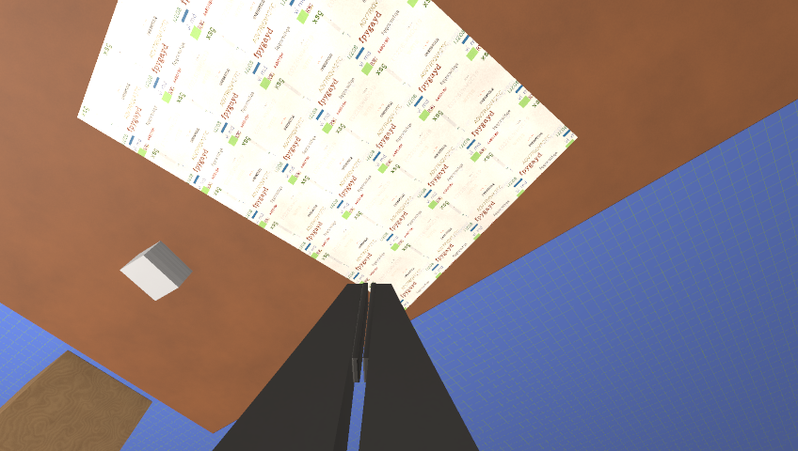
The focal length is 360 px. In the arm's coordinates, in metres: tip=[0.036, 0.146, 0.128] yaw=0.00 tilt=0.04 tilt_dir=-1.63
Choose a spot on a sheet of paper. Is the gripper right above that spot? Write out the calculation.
Sheet of paper: at (327, 124)
Spot straight below the gripper: (386, 139)
Gap right in the image ~ -0.042 m
Gap up in the image ~ 0.011 m
Image right, in the arm's axes = (cos(yaw), sin(yaw)) = (cos(0.00), sin(0.00)) = (1.000, 0.000)
Image up, in the arm's axes = (-sin(yaw), cos(yaw)) = (0.000, 1.000)
Move = gap right * image right + gap up * image up = -0.042 * (1.000, 0.000) + 0.011 * (0.000, 1.000) = (-0.042, 0.011) m
New position = tip + move = (0.036, 0.146) + (-0.042, 0.011) = (-0.006, 0.157) m
Distance to move = sqrt((-0.042)**2 + 0.011**2) = 0.043 m
Lined up (within 0.02 m)? 0.043 >= 0.02, so no
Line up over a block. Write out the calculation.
Block: at (157, 271)
Spot straight below the gripper: (386, 139)
Gap right in the image ~ -0.186 m
Gap up in the image ~ -0.103 m
Image right, in the arm's axes = (cos(yaw), sin(yaw)) = (cos(0.00), sin(0.00)) = (1.000, 0.000)
Image up, in the arm's axes = (-sin(yaw), cos(yaw)) = (0.000, 1.000)
Move = gap right * image right + gap up * image up = -0.186 * (1.000, 0.000) + (-0.103) * (0.000, 1.000) = (-0.186, -0.103) m
New position = tip + move = (0.036, 0.146) + (-0.186, -0.103) = (-0.150, 0.043) m
Distance to move = sqrt((-0.186)**2 + (-0.103)**2) = 0.213 m
Lined up already (within 0.02 m)? 0.213 >= 0.02, so no
